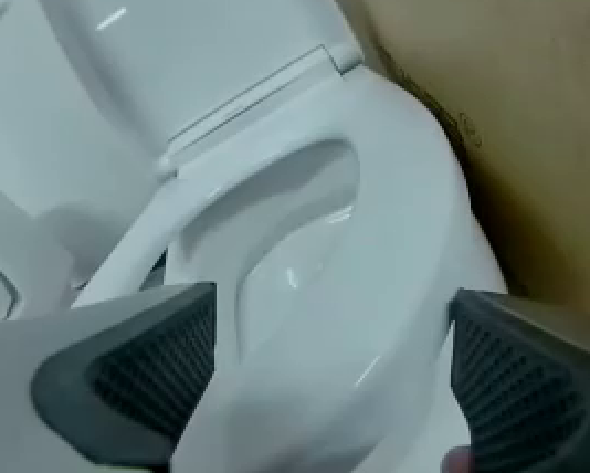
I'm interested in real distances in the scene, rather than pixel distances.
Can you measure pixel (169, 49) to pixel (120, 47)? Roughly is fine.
About 0.08 m
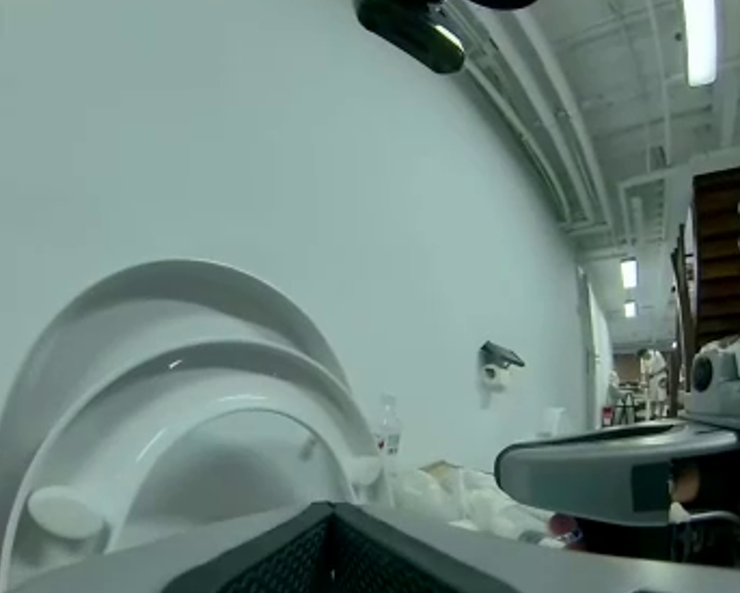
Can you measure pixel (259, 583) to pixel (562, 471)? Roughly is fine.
About 0.12 m
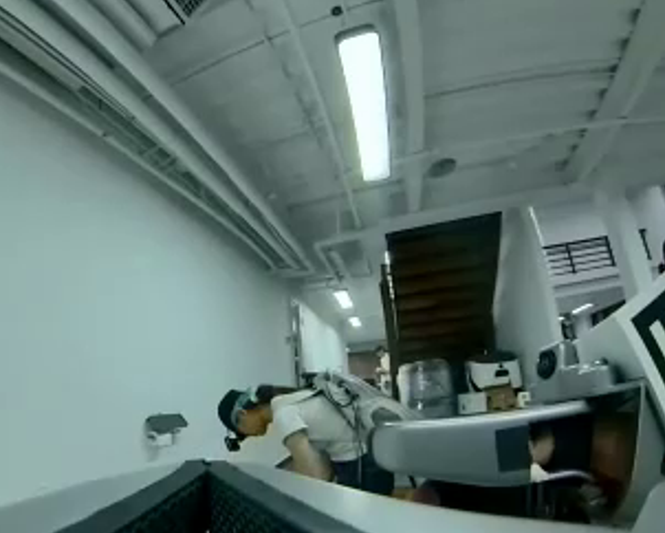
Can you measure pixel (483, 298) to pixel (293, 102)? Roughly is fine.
About 3.42 m
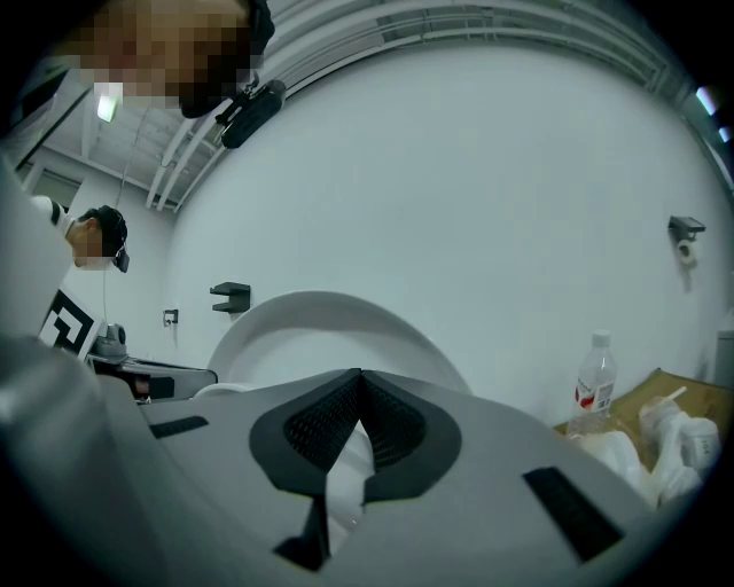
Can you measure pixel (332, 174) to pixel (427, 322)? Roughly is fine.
About 0.55 m
